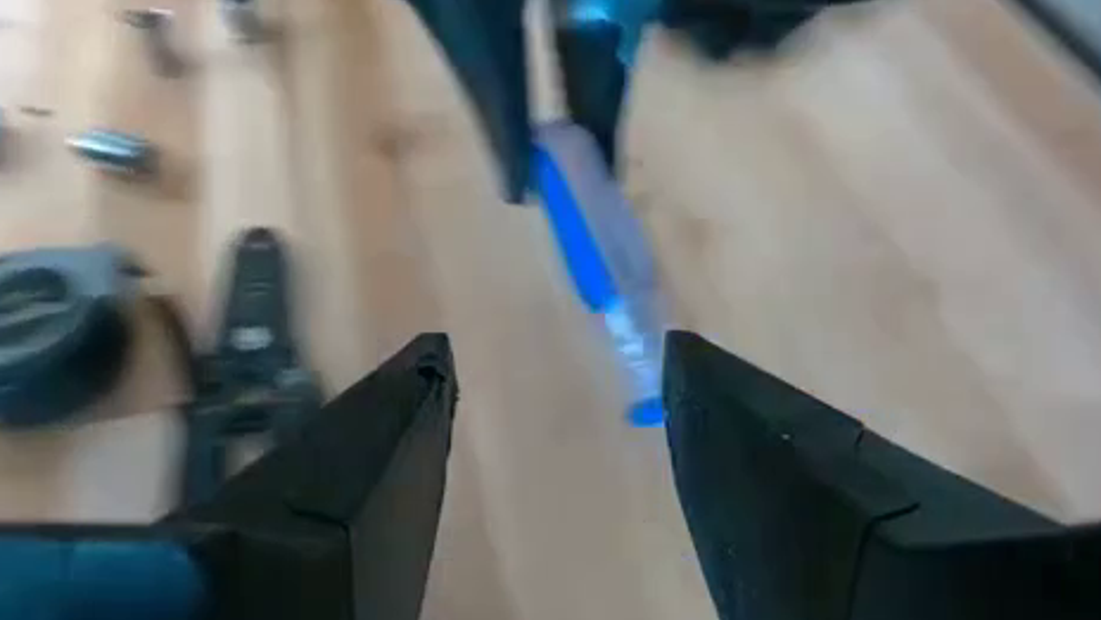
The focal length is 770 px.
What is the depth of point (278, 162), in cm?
32.6
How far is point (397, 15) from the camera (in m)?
0.386
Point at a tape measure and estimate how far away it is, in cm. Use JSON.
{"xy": [20, 324], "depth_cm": 24.3}
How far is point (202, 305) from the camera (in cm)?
28.4
